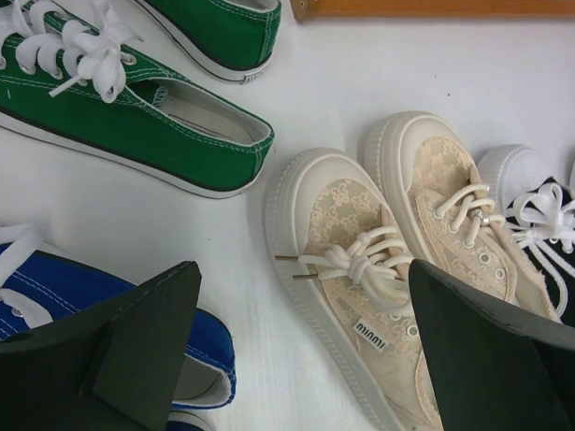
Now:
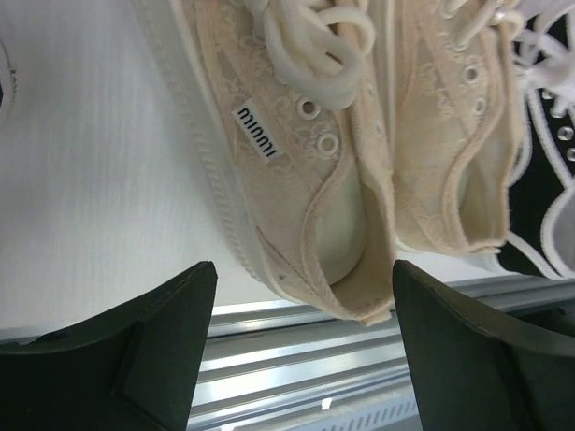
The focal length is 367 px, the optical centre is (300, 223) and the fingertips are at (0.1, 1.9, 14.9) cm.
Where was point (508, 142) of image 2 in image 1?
[535, 286]
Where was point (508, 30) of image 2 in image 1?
[496, 224]
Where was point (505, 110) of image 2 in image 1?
[518, 270]
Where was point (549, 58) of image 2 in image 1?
[536, 223]
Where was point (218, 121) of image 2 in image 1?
[344, 333]
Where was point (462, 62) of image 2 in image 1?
[475, 253]
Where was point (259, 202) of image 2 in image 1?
[383, 378]
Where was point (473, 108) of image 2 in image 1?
[497, 276]
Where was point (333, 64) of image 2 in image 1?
[402, 293]
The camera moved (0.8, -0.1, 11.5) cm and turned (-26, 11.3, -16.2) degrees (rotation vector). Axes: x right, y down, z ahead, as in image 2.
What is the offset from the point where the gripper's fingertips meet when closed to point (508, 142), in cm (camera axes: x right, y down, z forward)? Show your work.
Match in image 1: (535, 286)
Lens distortion: small
With the camera's turn undone = (535, 286) rotated by (26, -11.3, 16.2) degrees = (441, 168)
Disparity in x = 441 - 508 = -67 px
Pixels from centre = 441 - 300 = 141 px
Depth = (focal length * move right - pixels from centre * move ahead) / disparity = (367 * 0.8 - 141 * 11.5) / (-67) = (293.6 - 1621.5) / (-67) = -1327.9 / (-67) = 19.8 cm
Right of the camera = (x - centre x) * depth / focal length = (508 - 300) * 19.8 / 367 = 11.2 cm
Down from the camera = (y - centre y) * depth / focal length = (142 - 223) * 19.8 / 367 = -4.4 cm
From the fingertips = (right, down, depth) - fingertips = (11.2, -4.4, 19.8) - (0.1, 1.9, 14.9) = (11.1, -6.3, 4.9) cm
Between the fingers? no
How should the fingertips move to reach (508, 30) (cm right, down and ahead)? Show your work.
Match in image 1: (496, 224)
Lens distortion: small
With the camera's turn undone = (496, 224) rotated by (26, -11.3, 16.2) degrees = (437, 102)
Disparity in y = 102 - 30 = 72 px
Pixels from centre = 102 - 223 = -121 px
Depth = (focal length * move down - pixels from centre * move ahead) / disparity = (367 * (-0.1) - (-121) * 11.5) / 72 = (-36.7 - (-1391.5)) / 72 = 1354.8 / 72 = 18.8 cm
Right of the camera ~ 10.8 cm
Down from the camera ~ -10.0 cm
From the fingertips = (right, down, depth) - fingertips = (10.8, -10.0, 18.8) - (0.1, 1.9, 14.9) = (10.7, -11.9, 3.9) cm
Between the fingers? no
